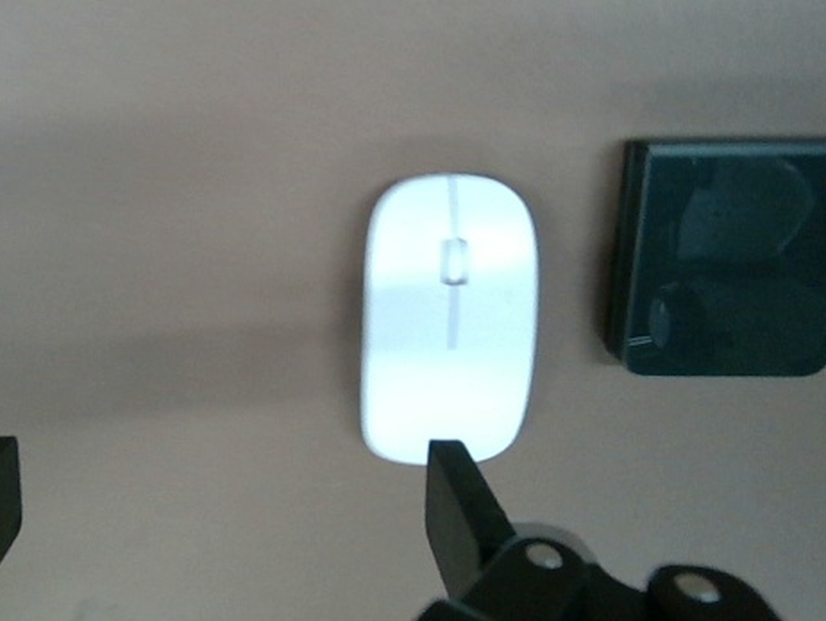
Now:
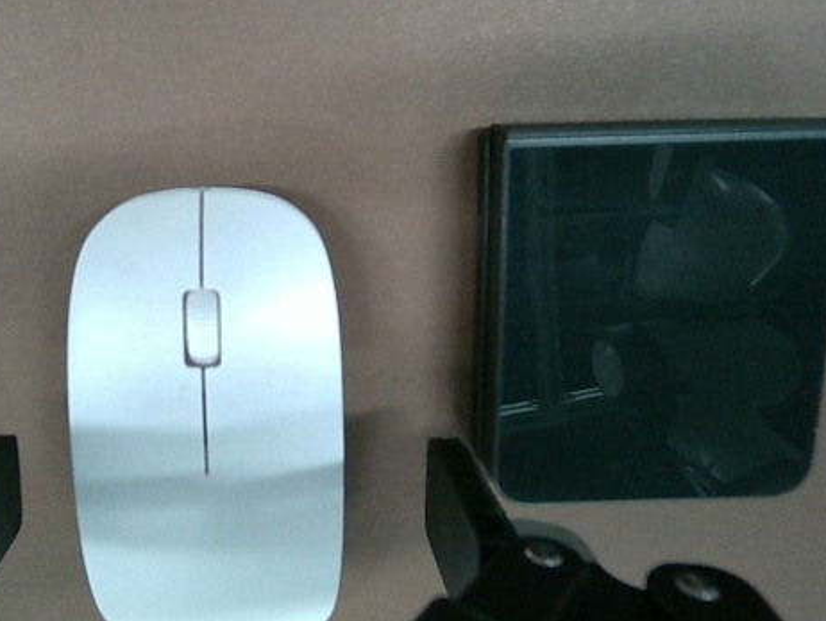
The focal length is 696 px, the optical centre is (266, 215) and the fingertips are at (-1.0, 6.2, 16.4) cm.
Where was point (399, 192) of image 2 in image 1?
[571, 178]
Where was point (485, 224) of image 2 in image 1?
[626, 201]
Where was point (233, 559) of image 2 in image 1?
[461, 398]
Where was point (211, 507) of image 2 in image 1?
[451, 366]
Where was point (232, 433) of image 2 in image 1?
[467, 324]
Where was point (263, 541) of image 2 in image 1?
[481, 388]
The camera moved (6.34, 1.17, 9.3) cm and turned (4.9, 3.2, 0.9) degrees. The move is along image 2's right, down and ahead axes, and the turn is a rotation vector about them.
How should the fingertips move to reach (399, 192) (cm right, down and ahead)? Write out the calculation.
Same point in image 1: (571, 178)
Lens distortion: small
Without the rotation = (571, 178) rotated by (-4.9, -3.2, -0.9) degrees = (525, 233)
Parallax in x = 525 − 399 = 126 px
Pixels from centre = 525 − 266 = 259 px
Depth = (focal length × move right − pixels from centre × move ahead) ÷ parallax = (696 × 6.34 − 259 × 9.3) ÷ 126 = (4412.64 − 2408.7) ÷ 126 = 2003.94 ÷ 126 = 15.9 cm
Right of the camera = (x − centre x) × depth ÷ focal length = (399 − 266) × 15.9 ÷ 696 = 3.0 cm
Down from the camera = (y − centre y) × depth ÷ focal length = (192 − 215) × 15.9 ÷ 696 = -0.5 cm
From the fingertips = (right, down, depth) − fingertips = (3.0, -0.5, 15.9) − (-1.0, 6.2, 16.4) = (4.0, -6.7, -0.5) cm
Between the fingers? no
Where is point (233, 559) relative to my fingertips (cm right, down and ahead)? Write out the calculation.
Same point in image 1: (461, 398)
Lens distortion: small
Without the rotation = (461, 398) rotated by (-4.9, -3.2, -0.9) degrees = (428, 457)
Parallax in x = 428 − 233 = 195 px
Pixels from centre = 428 − 266 = 162 px
Depth = (focal length × move right − pixels from centre × move ahead) ÷ parallax = (696 × 6.34 − 162 × 9.3) ÷ 195 = (4412.64 − 1506.6) ÷ 195 = 2906.04 ÷ 195 = 14.9 cm
Right of the camera = (x − centre x) × depth ÷ focal length = (233 − 266) × 14.9 ÷ 696 = -0.7 cm
Down from the camera = (y − centre y) × depth ÷ focal length = (559 − 215) × 14.9 ÷ 696 = 7.4 cm
From the fingertips = (right, down, depth) − fingertips = (-0.7, 7.4, 14.9) − (-1.0, 6.2, 16.4) = (0.3, 1.2, -1.5) cm
Between the fingers? maybe
